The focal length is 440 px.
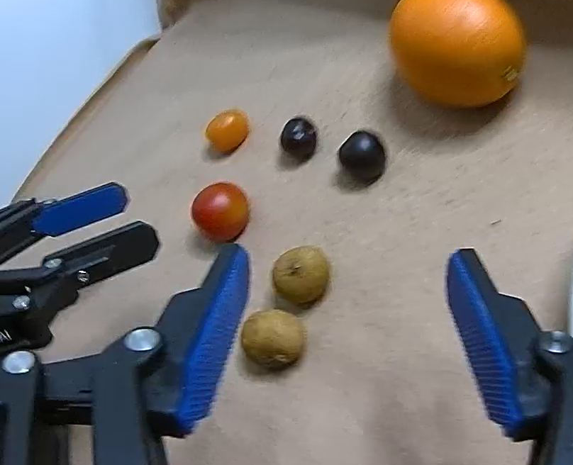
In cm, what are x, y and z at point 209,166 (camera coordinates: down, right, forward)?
(-4.3, -5.1, 28.6)

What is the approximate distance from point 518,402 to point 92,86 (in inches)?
17.90

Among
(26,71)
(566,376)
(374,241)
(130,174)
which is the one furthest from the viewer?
(26,71)

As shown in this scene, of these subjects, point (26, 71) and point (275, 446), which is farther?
point (26, 71)

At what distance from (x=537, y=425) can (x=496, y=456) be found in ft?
0.31

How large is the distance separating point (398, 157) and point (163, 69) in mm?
263

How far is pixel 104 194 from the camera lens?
0.23m

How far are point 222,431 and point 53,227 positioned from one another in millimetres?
142

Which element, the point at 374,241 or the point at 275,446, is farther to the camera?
the point at 374,241

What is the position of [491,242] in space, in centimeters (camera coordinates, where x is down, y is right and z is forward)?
(0.7, 8.7, 17.5)

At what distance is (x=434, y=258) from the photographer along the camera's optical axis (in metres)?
0.18

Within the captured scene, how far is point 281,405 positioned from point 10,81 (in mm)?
374

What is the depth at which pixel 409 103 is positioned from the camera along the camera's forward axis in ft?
0.75

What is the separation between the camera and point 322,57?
0.28 m

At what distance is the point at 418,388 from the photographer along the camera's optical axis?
6.45 inches

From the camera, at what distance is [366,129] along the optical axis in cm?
23.6

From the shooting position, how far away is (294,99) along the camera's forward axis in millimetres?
274

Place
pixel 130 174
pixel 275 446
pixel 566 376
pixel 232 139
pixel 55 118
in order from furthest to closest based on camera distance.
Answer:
pixel 55 118
pixel 130 174
pixel 232 139
pixel 275 446
pixel 566 376

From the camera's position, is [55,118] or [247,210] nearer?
[247,210]

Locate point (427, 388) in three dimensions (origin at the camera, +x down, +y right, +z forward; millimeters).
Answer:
(65, 54, 162)

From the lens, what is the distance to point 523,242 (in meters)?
0.17

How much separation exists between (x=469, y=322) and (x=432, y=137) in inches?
5.48

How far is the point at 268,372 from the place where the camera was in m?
0.20
